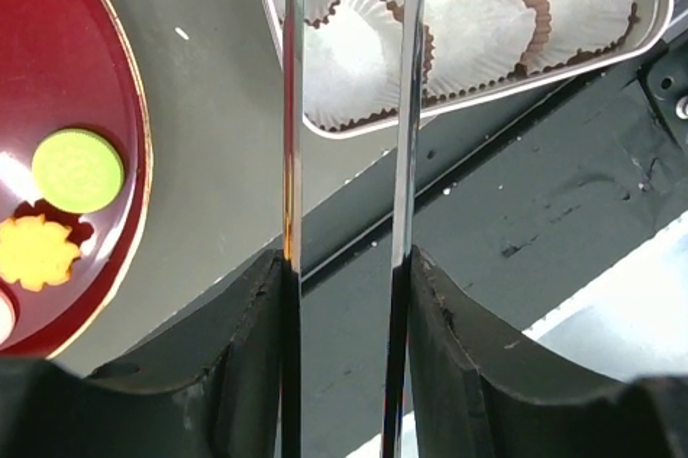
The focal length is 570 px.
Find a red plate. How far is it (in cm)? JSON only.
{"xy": [2, 50], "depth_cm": 27.1}
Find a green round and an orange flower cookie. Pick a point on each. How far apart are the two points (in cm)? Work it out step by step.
Green round: pixel (78, 173), depth ≈ 28.7 cm
Orange flower cookie: pixel (34, 252), depth ≈ 29.1 cm
Offset across the image ≈ 4.8 cm
Depth offset = 29.1 - 28.7 = 0.4 cm
Distance = √(offset across the image² + depth offset²) = √(4.8² + 0.4²) = 4.8 cm
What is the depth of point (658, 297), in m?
0.380
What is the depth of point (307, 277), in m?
0.349
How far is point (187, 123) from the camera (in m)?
0.300
